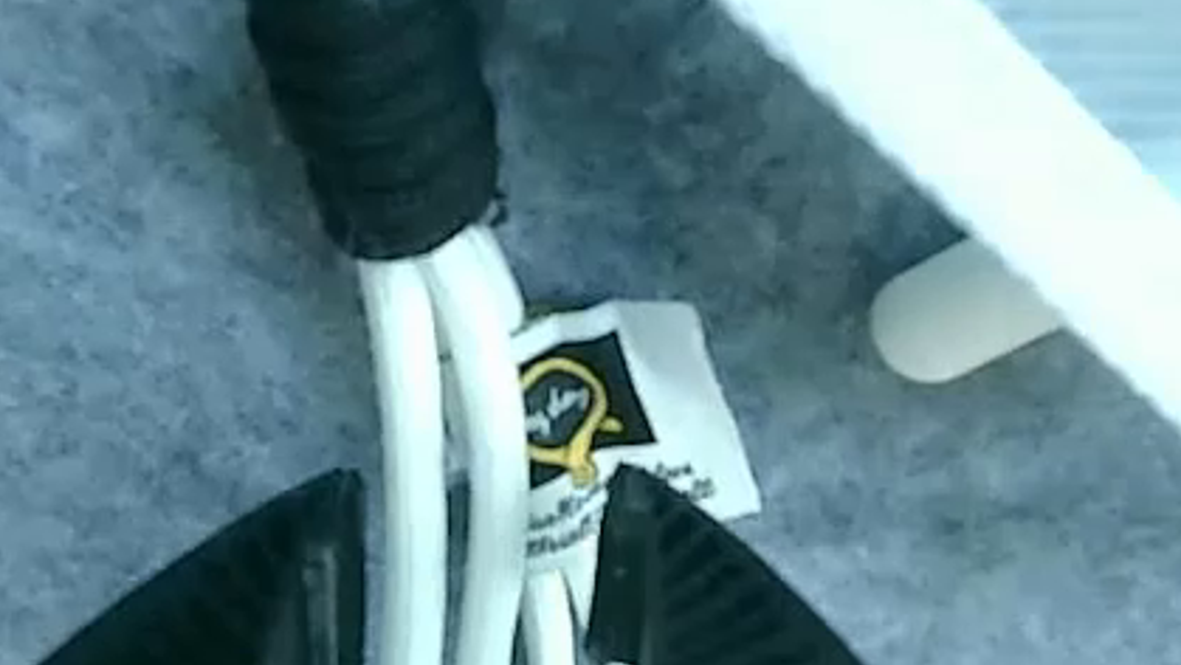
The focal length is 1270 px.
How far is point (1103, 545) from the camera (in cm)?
13.8
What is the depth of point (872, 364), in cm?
13.1
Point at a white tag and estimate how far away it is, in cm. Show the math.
Position in the image: (618, 376)
Endpoints: (530, 456), (719, 393)
Size in the image = sqrt((719 - 530)^2 + (456 - 393)^2) = 199 px
True size: about 2.1 cm
Distance from the camera = focal length * true size / size in the image = 1270 * 2.1 / 199 = 13.4 cm
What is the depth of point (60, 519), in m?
0.142
